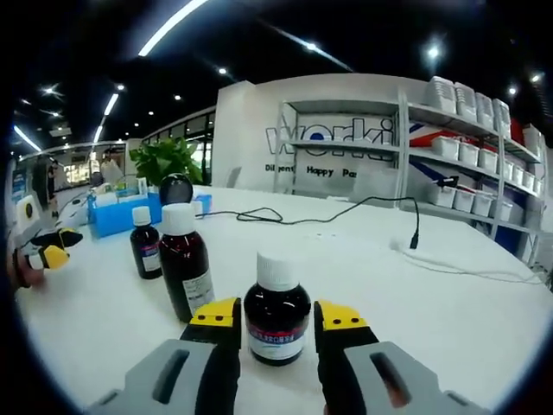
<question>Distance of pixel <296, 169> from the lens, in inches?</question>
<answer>108.9 inches</answer>
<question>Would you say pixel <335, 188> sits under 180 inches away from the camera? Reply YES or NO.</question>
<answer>YES</answer>
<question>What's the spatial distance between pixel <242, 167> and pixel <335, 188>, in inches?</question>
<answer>65.2 inches</answer>
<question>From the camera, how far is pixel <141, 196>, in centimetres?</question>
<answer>42.3 centimetres</answer>
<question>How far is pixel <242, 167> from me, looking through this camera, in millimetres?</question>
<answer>3128 millimetres</answer>
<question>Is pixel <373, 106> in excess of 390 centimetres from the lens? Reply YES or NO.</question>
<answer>NO</answer>
